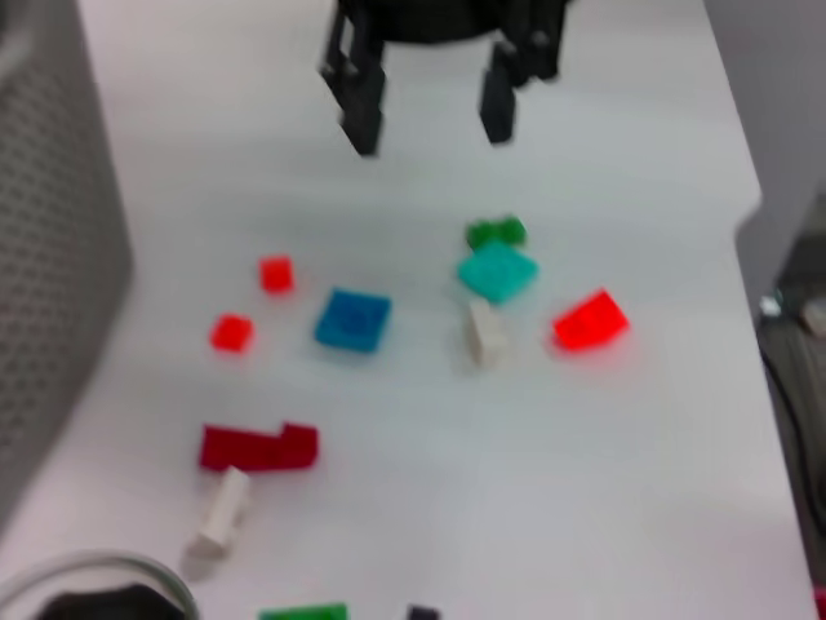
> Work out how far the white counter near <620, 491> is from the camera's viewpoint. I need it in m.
I'd estimate 0.329 m.
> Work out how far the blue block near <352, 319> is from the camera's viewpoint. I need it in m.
I'd estimate 0.389 m.
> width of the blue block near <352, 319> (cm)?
About 3.2 cm.
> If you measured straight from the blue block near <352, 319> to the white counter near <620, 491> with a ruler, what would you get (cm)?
About 14.8 cm, straight-line.
